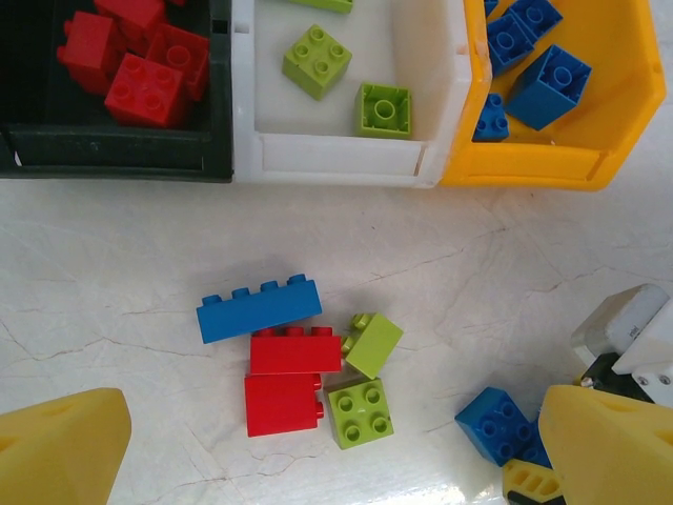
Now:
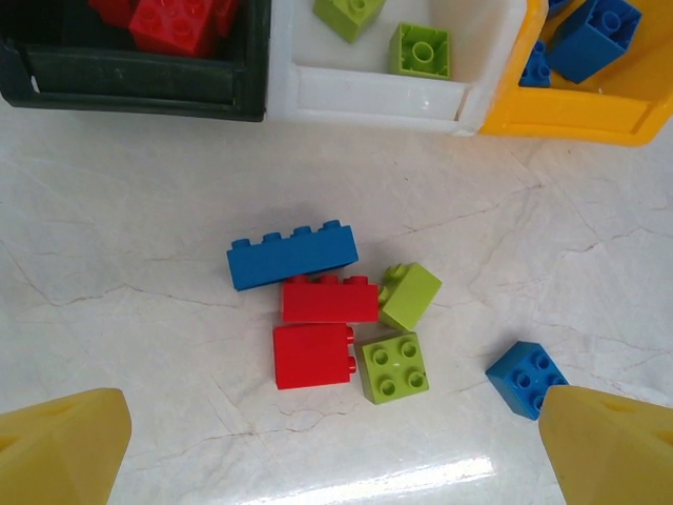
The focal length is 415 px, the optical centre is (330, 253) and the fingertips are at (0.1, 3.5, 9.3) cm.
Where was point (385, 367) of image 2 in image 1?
[350, 413]
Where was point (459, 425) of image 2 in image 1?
[427, 465]
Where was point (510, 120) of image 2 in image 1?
[468, 173]
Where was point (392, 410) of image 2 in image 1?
[360, 453]
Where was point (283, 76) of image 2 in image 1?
[247, 143]
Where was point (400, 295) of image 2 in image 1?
[362, 344]
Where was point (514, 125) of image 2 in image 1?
[472, 177]
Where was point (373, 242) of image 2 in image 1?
[341, 290]
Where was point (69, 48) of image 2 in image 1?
[49, 126]
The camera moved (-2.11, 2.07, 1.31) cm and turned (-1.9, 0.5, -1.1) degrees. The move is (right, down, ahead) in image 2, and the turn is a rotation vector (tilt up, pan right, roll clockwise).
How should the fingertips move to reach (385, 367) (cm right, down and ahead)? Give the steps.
Same point in image 1: (350, 413)
Lens distortion: small
Corrected for the turn = (350, 413) rotated by (1.9, -0.5, 1.1) degrees = (343, 398)
Disparity in x = 343 - 385 = -42 px
Pixels from centre = 343 - 330 = 13 px
Depth = (focal length * move right - pixels from centre * move ahead) / disparity = (415 * (-2.11) - 13 * 1.31) / (-42) = (-875.65 - 17.03) / (-42) = -892.68 / (-42) = 21.3 cm
Right of the camera = (x - centre x) * depth / focal length = (385 - 330) * 21.3 / 415 = 2.8 cm
Down from the camera = (y - centre y) * depth / focal length = (367 - 253) * 21.3 / 415 = 5.9 cm
From the fingertips = (right, down, depth) - fingertips = (2.8, 5.9, 21.3) - (0.1, 3.5, 9.3) = (2.7, 2.4, 12.0) cm
If I closed now, would that point be between the fingertips? no
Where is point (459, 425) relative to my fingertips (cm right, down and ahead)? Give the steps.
Same point in image 1: (427, 465)
Lens distortion: small
Corrected for the turn = (427, 465) rotated by (1.9, -0.5, 1.1) degrees = (418, 449)
Disparity in x = 418 - 459 = -41 px
Pixels from centre = 418 - 330 = 88 px
Depth = (focal length * move right - pixels from centre * move ahead) / disparity = (415 * (-2.11) - 88 * 1.31) / (-41) = (-875.65 - 115.28) / (-41) = -990.93 / (-41) = 24.2 cm
Right of the camera = (x - centre x) * depth / focal length = (459 - 330) * 24.2 / 415 = 7.5 cm
Down from the camera = (y - centre y) * depth / focal length = (425 - 253) * 24.2 / 415 = 10.0 cm
From the fingertips = (right, down, depth) - fingertips = (7.5, 10.0, 24.2) - (0.1, 3.5, 9.3) = (7.4, 6.5, 14.9) cm
If I closed now, would that point be between the fingertips? no
